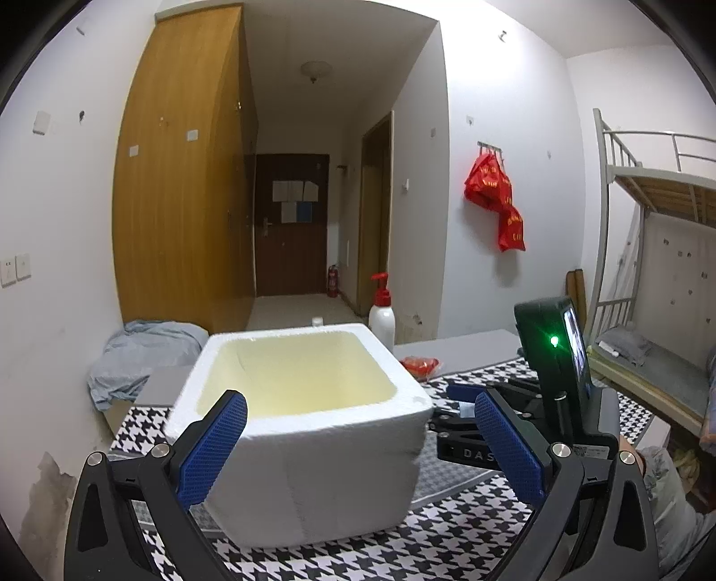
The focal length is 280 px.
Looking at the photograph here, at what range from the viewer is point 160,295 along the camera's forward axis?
1174 millimetres

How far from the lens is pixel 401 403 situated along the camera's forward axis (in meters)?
0.18

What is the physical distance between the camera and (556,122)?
1400 mm

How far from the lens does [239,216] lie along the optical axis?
2277 mm

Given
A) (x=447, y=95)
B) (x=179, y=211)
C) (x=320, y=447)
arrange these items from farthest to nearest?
(x=447, y=95), (x=179, y=211), (x=320, y=447)

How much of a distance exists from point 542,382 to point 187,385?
244 millimetres

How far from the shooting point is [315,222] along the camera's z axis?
370.6cm

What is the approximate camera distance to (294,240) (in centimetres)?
370.4

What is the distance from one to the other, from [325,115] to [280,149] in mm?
774

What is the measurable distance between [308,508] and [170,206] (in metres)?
1.44

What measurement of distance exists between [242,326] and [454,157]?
219.5cm

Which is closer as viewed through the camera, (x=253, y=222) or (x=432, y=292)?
(x=432, y=292)

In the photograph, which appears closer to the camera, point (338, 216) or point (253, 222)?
point (253, 222)

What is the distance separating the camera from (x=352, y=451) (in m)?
0.15

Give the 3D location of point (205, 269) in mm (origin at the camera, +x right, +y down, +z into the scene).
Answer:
(-777, -211, 1221)

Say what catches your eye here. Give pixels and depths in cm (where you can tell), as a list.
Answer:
- bunk bed (656, 372)
- white foam box (313, 465): 15.1 cm
- houndstooth table cloth (448, 545)

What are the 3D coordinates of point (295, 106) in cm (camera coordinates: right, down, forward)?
(-80.9, -255.2, 266.0)

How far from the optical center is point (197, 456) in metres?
0.07
